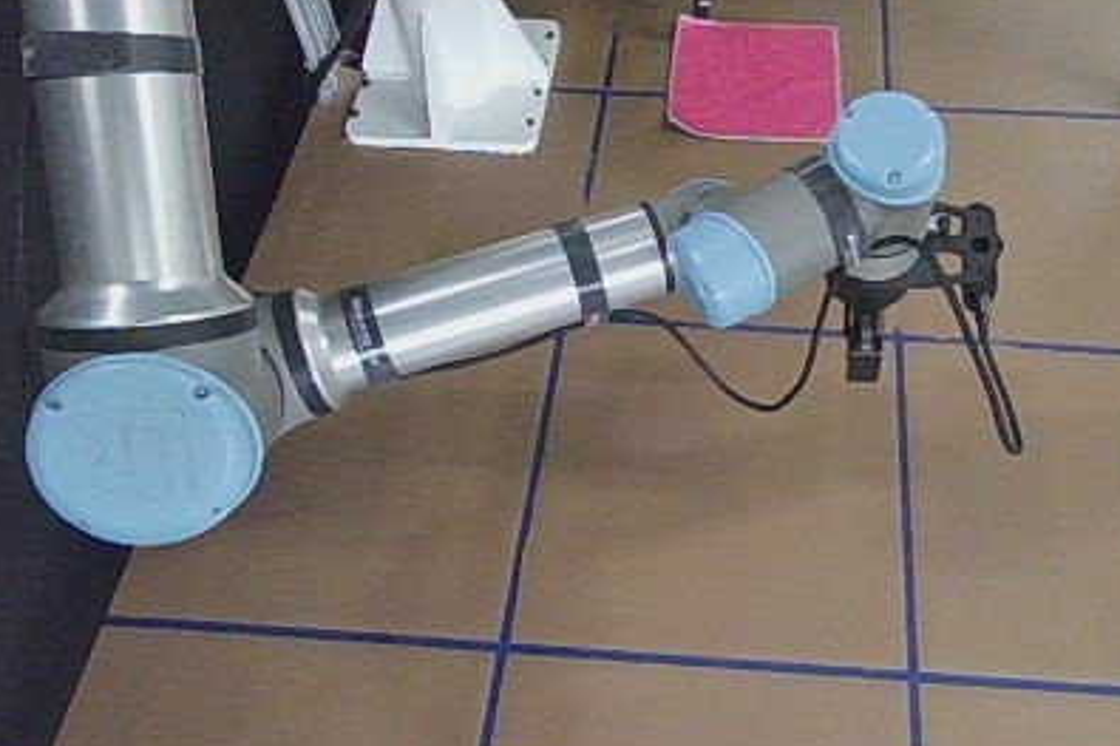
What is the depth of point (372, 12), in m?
1.396
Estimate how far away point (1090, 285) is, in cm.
128.5
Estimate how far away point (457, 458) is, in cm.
114.1
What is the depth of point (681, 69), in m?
1.498
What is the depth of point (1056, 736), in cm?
97.4
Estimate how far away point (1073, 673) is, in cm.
100.6
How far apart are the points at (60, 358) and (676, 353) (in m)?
0.720
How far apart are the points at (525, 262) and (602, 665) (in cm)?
43.8
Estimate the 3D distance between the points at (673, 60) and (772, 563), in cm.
78.5
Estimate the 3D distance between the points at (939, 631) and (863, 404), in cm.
27.0
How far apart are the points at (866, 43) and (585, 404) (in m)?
0.727
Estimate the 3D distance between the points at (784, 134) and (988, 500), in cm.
58.2
